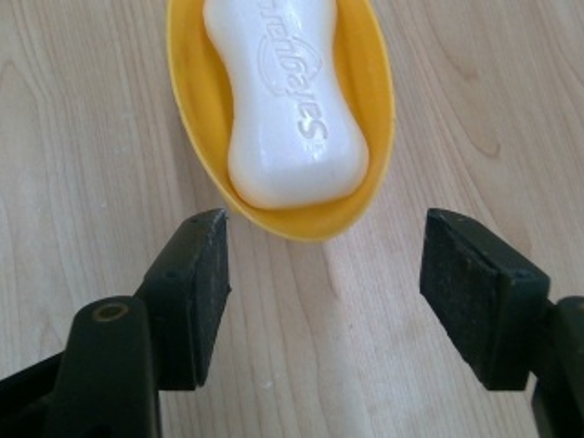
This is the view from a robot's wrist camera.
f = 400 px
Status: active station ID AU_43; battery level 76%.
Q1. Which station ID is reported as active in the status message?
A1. The active station ID is reported as AU_43.

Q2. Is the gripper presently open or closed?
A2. The gripper is open.

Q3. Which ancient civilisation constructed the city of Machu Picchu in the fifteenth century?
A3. Machu Picchu was constructed by the Inca civilisation.

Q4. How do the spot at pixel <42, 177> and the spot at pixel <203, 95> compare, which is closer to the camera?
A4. The spot at pixel <203, 95>

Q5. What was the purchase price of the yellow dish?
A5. The purchase price of the yellow dish cannot be determined from the photograph.

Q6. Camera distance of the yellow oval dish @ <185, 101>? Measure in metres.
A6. Roughly 0.134 meters

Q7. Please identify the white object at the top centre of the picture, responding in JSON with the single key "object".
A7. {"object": "bar of soap"}

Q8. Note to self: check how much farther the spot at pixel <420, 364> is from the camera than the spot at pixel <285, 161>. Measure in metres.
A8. Roughly 0.051 meters

